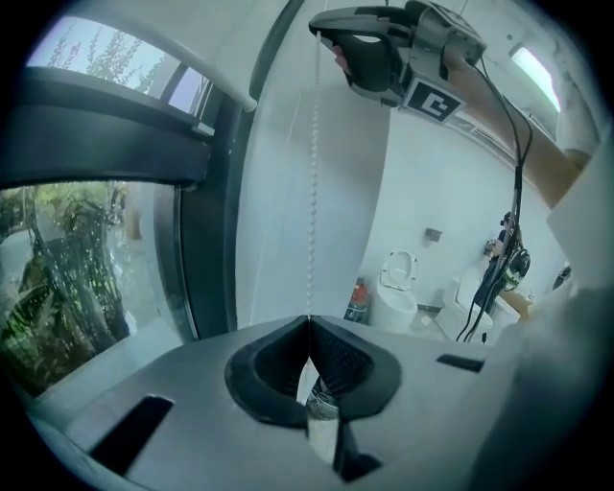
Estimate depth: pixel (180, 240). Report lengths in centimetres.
25.5 centimetres
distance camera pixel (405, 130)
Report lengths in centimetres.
134.5 centimetres
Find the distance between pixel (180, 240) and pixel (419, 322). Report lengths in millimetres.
2460 millimetres
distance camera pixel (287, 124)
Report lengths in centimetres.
19.8 centimetres
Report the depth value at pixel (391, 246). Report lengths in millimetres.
1613 millimetres
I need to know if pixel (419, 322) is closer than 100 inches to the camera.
Yep
